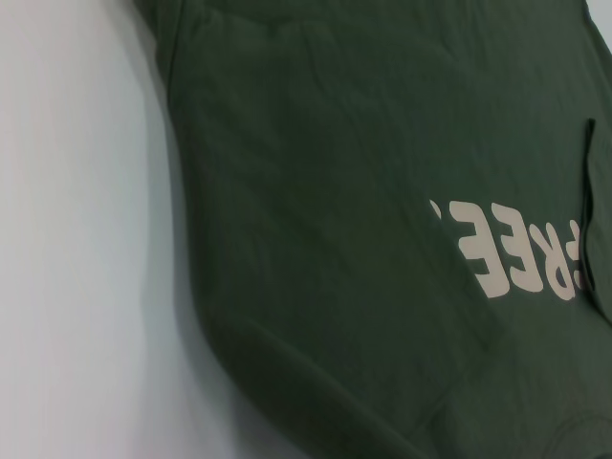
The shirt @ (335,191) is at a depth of 9.9 in.
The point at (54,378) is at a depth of 6.4 in.
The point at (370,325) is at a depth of 9.3 in.
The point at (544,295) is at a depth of 13.2 in.
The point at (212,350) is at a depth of 7.6 in.
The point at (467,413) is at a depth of 10.1 in.
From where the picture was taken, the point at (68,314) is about 6.7 in away.
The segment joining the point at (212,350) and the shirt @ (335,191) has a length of 3.6 in.
